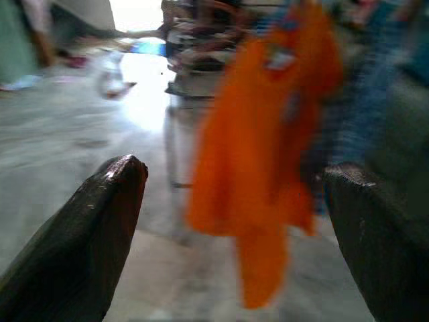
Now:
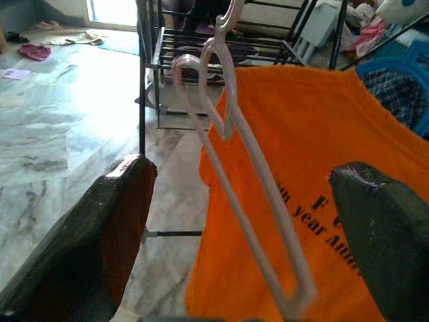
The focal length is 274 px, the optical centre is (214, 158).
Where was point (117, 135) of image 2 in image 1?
[148, 118]
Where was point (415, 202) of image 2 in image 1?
on the gripper
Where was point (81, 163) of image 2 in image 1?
[120, 140]
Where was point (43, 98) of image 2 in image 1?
[86, 96]
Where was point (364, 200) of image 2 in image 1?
on the gripper
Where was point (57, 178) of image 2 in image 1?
[102, 152]
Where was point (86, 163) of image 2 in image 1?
[124, 140]
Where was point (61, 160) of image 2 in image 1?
[104, 140]
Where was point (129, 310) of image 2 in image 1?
[165, 240]
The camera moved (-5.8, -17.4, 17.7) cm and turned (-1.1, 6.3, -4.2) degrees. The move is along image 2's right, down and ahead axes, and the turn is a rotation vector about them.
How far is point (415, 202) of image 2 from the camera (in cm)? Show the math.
Match in image 1: it moves with the camera, so can't triangulate
Estimated depth ≈ 6.8 cm
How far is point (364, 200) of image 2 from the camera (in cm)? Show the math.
Match in image 1: it moves with the camera, so can't triangulate
Estimated depth ≈ 7.9 cm
